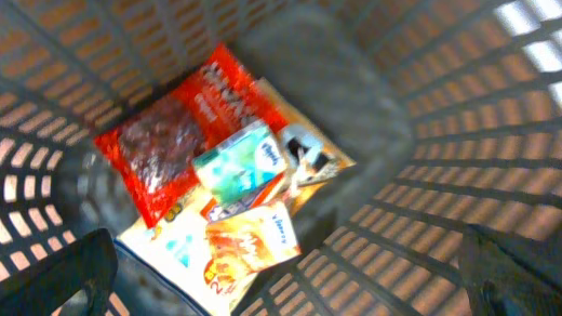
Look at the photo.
Can the hand, opened 4 cm, get around the snack bag seen at (252, 239)?
Answer: Nope
How wide does the green packet seen at (242, 163) measure in centimeters? Roughly is fine.
Answer: Roughly 5 cm
Length of the green packet seen at (242, 163) (longest side) in centimeters? Roughly is fine.
Answer: Roughly 8 cm
I need the length of the snack bag seen at (252, 239). (in centimeters) Roughly is fine.
Answer: Roughly 8 cm
